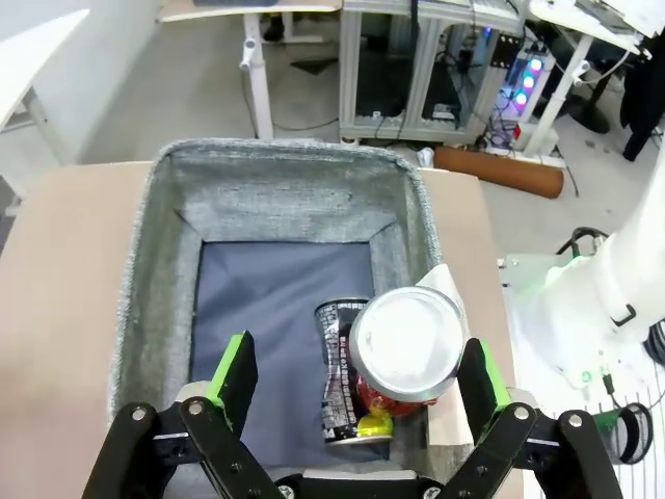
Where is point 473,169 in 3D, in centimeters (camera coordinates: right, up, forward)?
(59.3, 36.0, 149.2)

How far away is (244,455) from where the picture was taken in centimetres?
7.8

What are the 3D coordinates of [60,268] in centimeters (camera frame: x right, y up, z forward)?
(-30.6, -1.5, 34.7)

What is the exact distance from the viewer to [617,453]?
1.069ft

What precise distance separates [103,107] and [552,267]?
2140 mm

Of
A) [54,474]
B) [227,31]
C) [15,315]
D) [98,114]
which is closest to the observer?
[54,474]

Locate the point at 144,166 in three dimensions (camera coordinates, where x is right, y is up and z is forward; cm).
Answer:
(-23.4, 11.0, 42.1)

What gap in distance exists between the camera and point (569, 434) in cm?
7.9

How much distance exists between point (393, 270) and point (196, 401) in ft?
0.89

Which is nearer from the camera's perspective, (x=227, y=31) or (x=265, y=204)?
(x=265, y=204)

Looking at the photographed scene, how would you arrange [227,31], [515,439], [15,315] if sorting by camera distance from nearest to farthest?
[515,439]
[15,315]
[227,31]

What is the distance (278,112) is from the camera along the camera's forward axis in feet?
5.25

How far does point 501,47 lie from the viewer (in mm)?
1107

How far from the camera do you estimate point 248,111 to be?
1.66 m

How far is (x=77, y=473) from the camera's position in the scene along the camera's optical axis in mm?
248

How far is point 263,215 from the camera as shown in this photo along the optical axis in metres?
0.35

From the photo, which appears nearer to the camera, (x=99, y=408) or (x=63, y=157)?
(x=99, y=408)

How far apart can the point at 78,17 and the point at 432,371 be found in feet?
3.63

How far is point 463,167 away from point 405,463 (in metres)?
1.43

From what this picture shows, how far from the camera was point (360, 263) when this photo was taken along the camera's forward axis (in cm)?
36.2

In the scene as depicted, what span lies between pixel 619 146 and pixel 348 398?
2.34 meters

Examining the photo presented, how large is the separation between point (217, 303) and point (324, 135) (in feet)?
4.33

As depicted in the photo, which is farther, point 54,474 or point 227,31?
point 227,31
